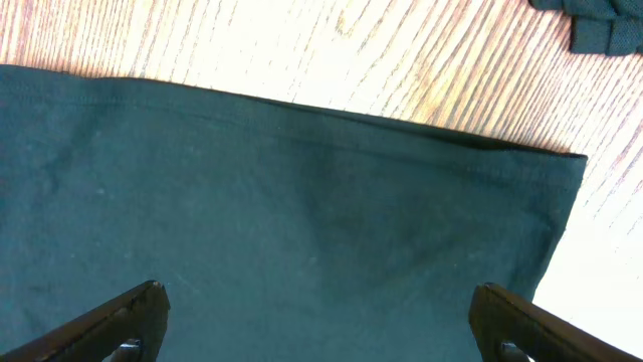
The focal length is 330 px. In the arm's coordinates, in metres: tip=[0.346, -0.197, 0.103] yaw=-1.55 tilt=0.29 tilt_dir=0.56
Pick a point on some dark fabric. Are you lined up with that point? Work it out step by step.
Dark fabric: at (319, 222)
Spot straight below the gripper: (346, 205)
Error right in the picture: about -0.016 m
Error up in the picture: about -0.012 m
Picture right, in the arm's axes = (cos(yaw), sin(yaw)) = (cos(-1.55), sin(-1.55)) = (0.021, -1.000)
Picture up, in the arm's axes = (-sin(yaw), cos(yaw)) = (1.000, 0.021)
Move = error right * picture right + error up * picture up = -0.016 * (0.021, -1.000) + (-0.012) * (1.000, 0.021) = (-0.012, 0.016) m
New position = tip + move = (0.346, -0.197) + (-0.012, 0.016) = (0.334, -0.181) m
Distance to move = sqrt((-0.012)^2 + 0.016^2) = 0.02000 m
Lined up (within 0.02 m)? 0.02000 >= 0.02, so no
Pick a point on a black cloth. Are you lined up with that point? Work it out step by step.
Black cloth: at (608, 21)
Spot straight below the gripper: (346, 205)
Error right in the picture: about 0.124 m
Error up in the picture: about 0.100 m
Picture right, in the arm's axes = (cos(yaw), sin(yaw)) = (cos(-1.55), sin(-1.55)) = (0.021, -1.000)
Picture up, in the arm's axes = (-sin(yaw), cos(yaw)) = (1.000, 0.021)
Move = error right * picture right + error up * picture up = 0.124 * (0.021, -1.000) + 0.100 * (1.000, 0.021) = (0.103, -0.122) m
New position = tip + move = (0.346, -0.197) + (0.103, -0.122) = (0.449, -0.319) m
Distance to move = sqrt(0.103^2 + (-0.122)^2) = 0.160 m
Lined up (within 0.02 m)? 0.160 >= 0.02, so no
